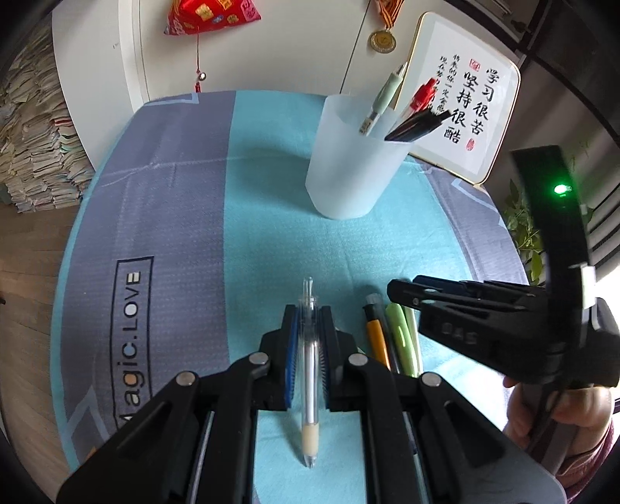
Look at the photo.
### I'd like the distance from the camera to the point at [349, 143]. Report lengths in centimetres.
14.6 cm

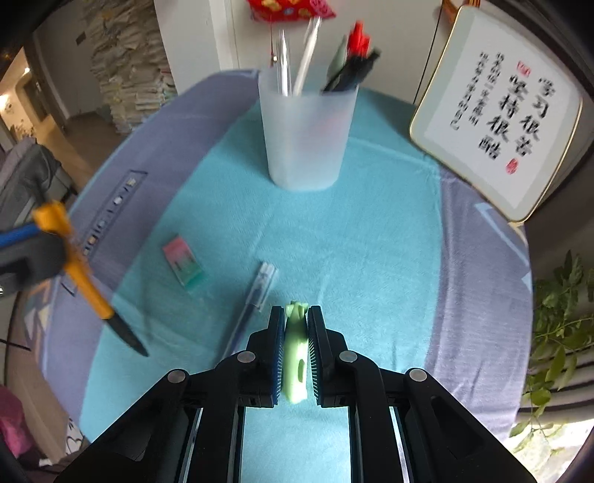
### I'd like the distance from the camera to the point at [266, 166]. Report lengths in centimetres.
21.1 cm

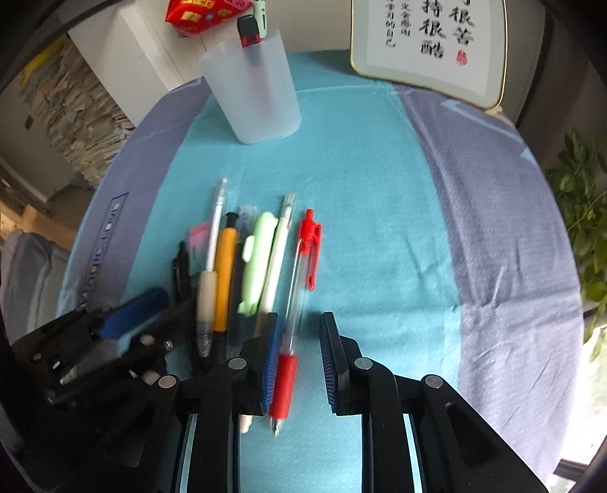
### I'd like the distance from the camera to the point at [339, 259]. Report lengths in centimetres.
14.0 cm

